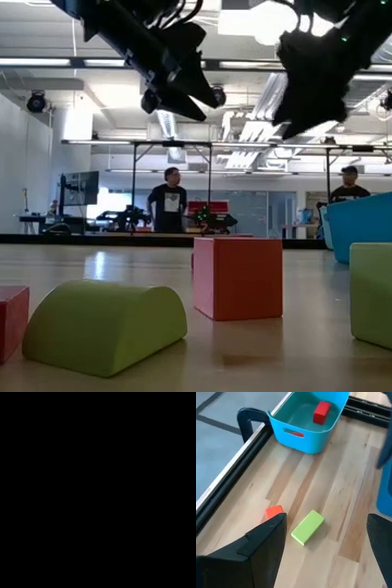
[INFO] the bar at (306, 526) vs the teal bin at (281, 428) closest: the bar
[INFO] camera depth of point (264, 498): 0.354 m
[INFO] the bar at (306, 526) to the teal bin at (281, 428) dist: 0.206 m
[INFO] point-to-point distance point (304, 555)–point (283, 440): 0.251 m
